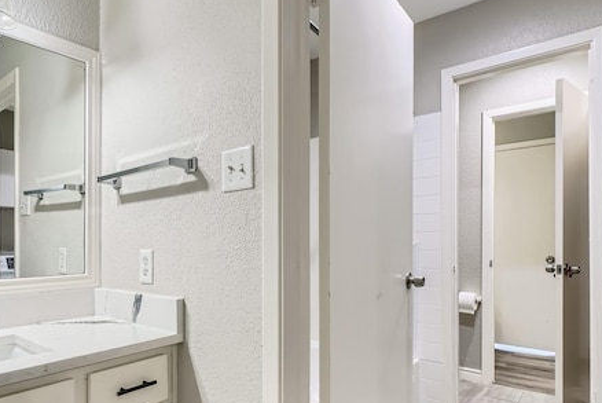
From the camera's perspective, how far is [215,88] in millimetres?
1100

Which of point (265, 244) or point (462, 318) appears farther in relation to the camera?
point (462, 318)

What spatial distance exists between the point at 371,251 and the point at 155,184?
2.43 feet

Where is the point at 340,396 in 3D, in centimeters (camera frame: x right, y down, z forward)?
(11, 57, 111)

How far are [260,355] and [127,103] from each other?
39.5 inches

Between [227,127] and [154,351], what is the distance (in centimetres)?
66

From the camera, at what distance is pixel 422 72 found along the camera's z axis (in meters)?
2.56

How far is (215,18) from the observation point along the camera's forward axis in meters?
1.12

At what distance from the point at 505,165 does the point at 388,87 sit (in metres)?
3.06

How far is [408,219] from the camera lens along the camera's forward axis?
66.2 inches

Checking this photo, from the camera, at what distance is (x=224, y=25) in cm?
110

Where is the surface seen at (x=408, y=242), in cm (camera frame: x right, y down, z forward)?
(44, 18, 166)

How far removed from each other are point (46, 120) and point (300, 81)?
1019mm

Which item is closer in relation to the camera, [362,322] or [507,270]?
[362,322]

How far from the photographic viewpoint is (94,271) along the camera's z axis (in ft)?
4.59

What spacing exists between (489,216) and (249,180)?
104 inches

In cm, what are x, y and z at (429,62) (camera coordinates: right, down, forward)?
(77, -84, 255)

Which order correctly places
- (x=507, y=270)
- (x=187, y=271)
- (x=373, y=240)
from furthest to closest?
1. (x=507, y=270)
2. (x=373, y=240)
3. (x=187, y=271)

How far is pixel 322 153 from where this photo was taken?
3.64 feet

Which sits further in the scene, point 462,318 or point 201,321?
point 462,318

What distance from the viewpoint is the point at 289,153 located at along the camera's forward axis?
0.96 meters

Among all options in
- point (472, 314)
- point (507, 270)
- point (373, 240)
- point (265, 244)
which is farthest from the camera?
point (507, 270)

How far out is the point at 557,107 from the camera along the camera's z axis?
2.42m
